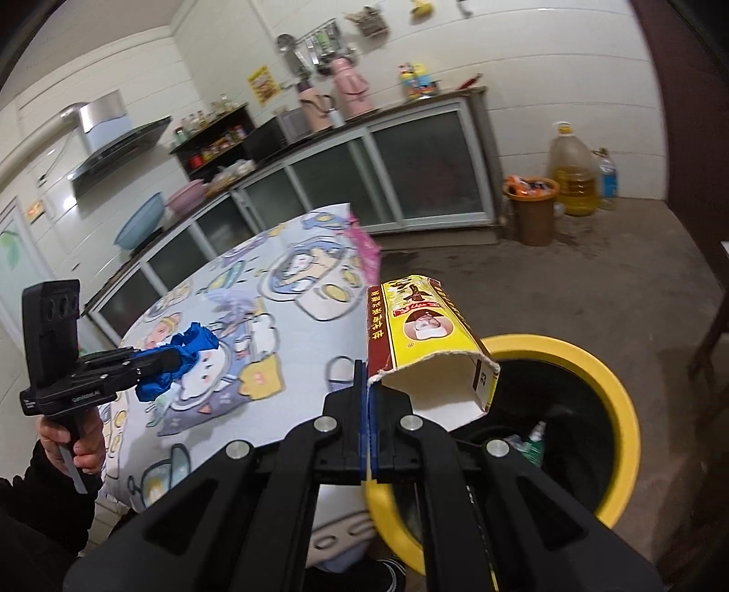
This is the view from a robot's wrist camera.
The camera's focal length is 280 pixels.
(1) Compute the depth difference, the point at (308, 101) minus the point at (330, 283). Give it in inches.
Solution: 37.7 inches
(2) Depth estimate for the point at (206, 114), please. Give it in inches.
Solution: 79.1 inches
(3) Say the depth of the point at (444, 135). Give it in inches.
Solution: 39.8 inches
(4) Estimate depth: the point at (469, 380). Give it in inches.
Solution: 5.0 inches
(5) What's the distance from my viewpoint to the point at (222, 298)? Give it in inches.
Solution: 23.2 inches
